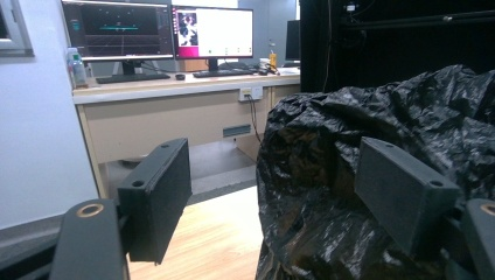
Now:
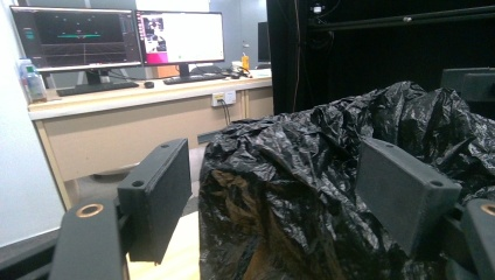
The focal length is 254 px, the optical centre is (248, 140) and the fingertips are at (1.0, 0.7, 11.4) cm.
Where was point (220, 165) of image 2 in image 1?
[286, 125]
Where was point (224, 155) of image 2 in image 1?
[288, 119]
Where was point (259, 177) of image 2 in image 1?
[330, 130]
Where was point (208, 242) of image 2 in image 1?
[266, 197]
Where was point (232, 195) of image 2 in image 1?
[298, 149]
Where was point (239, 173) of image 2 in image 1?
[310, 127]
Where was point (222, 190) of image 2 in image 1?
[285, 148]
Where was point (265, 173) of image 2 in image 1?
[335, 126]
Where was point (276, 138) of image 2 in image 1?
[343, 98]
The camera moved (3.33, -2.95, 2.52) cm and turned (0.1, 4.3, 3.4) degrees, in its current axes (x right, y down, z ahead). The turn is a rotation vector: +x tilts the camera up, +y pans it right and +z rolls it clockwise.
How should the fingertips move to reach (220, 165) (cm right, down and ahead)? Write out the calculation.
Match in image 1: (286, 125)
Lens distortion: small
Corrected for the turn = (286, 125) rotated by (-0.1, -4.3, -3.4) degrees = (266, 124)
Parallax in x = 266 - 220 = 46 px
Pixels from centre = 266 - 248 = 18 px
Depth = (focal length * move right - pixels from centre * move ahead) / parallax = (254 * 3.33 - 18 * 2.52) / 46 = (845.82 - 45.36) / 46 = 800.46 / 46 = 17.4 cm
Right of the camera = (x - centre x) * depth / focal length = (220 - 248) * 17.4 / 254 = -1.9 cm
Down from the camera = (y - centre y) * depth / focal length = (165 - 140) * 17.4 / 254 = 1.7 cm
Offset = (right, down, depth) - fingertips = (-1.9, 1.7, 17.4) - (1.0, 0.7, 11.4) = (-2.9, 1.0, 6.0) cm
Between the fingers? no
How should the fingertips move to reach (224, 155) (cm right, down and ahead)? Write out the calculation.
Match in image 1: (288, 119)
Lens distortion: small
Corrected for the turn = (288, 119) rotated by (-0.1, -4.3, -3.4) degrees = (267, 118)
Parallax in x = 267 - 224 = 43 px
Pixels from centre = 267 - 248 = 19 px
Depth = (focal length * move right - pixels from centre * move ahead) / parallax = (254 * 3.33 - 19 * 2.52) / 43 = (845.82 - 47.88) / 43 = 797.94 / 43 = 18.6 cm
Right of the camera = (x - centre x) * depth / focal length = (224 - 248) * 18.6 / 254 = -1.8 cm
Down from the camera = (y - centre y) * depth / focal length = (155 - 140) * 18.6 / 254 = 1.1 cm
Offset = (right, down, depth) - fingertips = (-1.8, 1.1, 18.6) - (1.0, 0.7, 11.4) = (-2.8, 0.4, 7.2) cm
Between the fingers? no
